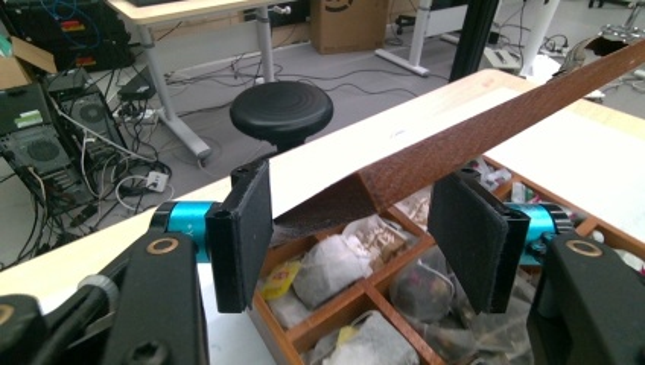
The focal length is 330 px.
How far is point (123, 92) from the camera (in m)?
1.908
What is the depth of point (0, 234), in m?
1.216
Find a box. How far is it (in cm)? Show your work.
Location: (347, 22)
Edges: (311, 27), (385, 27)
Size in pixels = 385 - 311 = 74 px
Actual size: about 57.2 cm
Depth = focal length * actual size / size in pixels = 330 * 57.2 / 74 = 255.1 cm
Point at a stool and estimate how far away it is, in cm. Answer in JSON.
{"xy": [283, 110], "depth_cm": 96.3}
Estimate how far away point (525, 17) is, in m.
2.644
